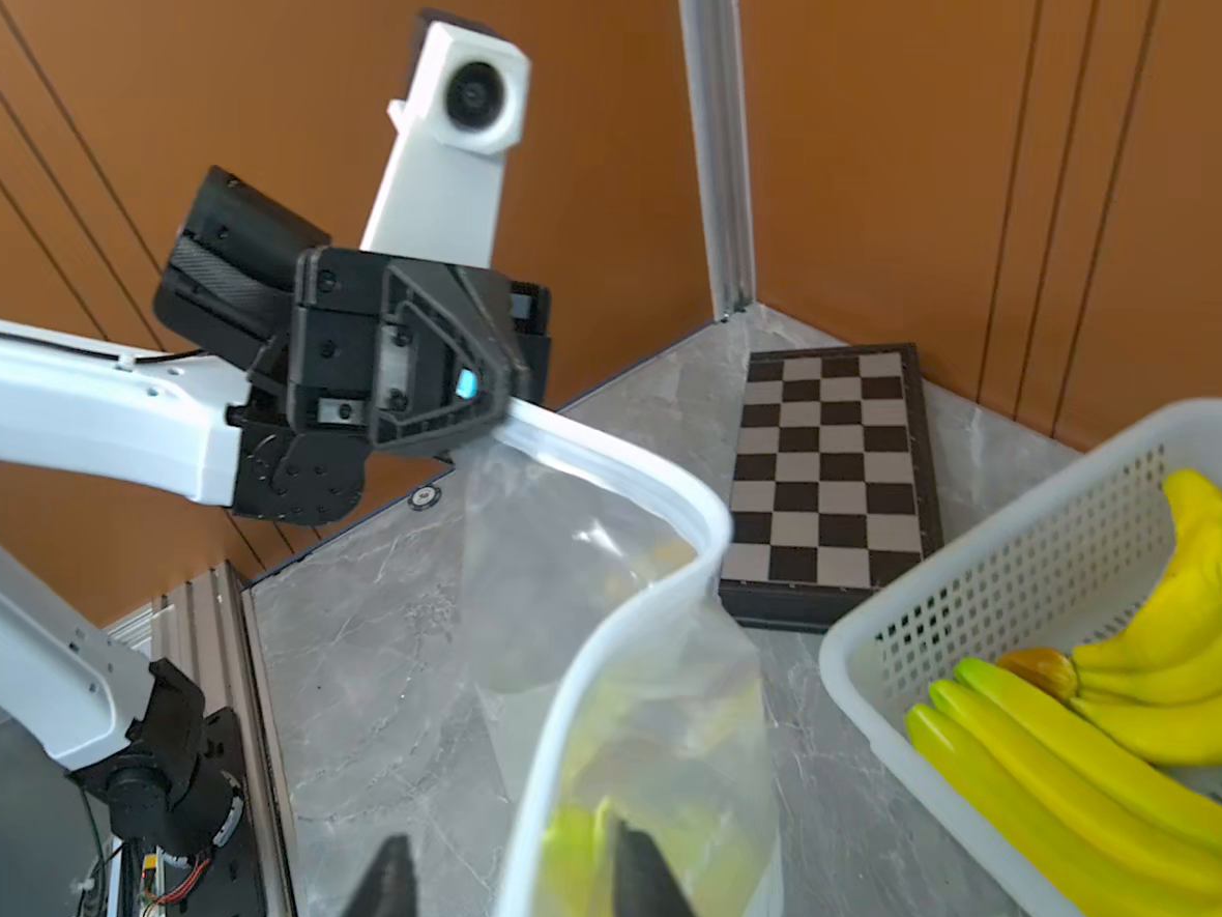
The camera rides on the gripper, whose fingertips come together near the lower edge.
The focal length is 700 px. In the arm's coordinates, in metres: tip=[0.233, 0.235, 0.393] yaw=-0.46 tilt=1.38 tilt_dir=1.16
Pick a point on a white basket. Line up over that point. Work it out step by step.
White basket: at (943, 577)
Going straight down, the gripper lands at: (521, 871)
Gap right in the picture ~ 0.197 m
Gap up in the picture ~ 0.264 m
Picture right, in the arm's axes = (cos(yaw), sin(yaw)) = (cos(-0.46), sin(-0.46)) = (0.896, -0.444)
Picture up, in the arm's axes = (-sin(yaw), cos(yaw)) = (0.444, 0.896)
Move = gap right * picture right + gap up * picture up = 0.197 * (0.896, -0.444) + 0.264 * (0.444, 0.896) = (0.294, 0.149) m
Target = tip + move = (0.233, 0.235) + (0.294, 0.149) = (0.527, 0.384) m
Length of the move = sqrt(0.294**2 + 0.149**2) = 0.330 m
Lined up already (within 0.02 m)? 0.330 >= 0.02, so no
